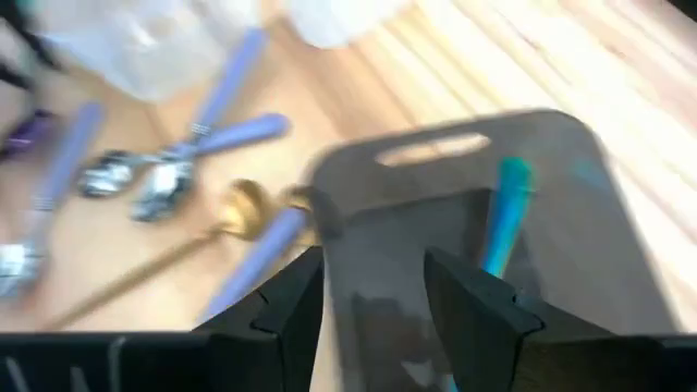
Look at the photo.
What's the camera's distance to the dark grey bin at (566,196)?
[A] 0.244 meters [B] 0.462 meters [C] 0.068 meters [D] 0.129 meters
[A]
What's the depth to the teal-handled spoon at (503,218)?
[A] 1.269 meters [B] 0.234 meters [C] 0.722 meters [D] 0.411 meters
[B]
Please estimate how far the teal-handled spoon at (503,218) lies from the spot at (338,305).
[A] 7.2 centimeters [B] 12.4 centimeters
[B]
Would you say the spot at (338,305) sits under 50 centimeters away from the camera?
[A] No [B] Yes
[B]
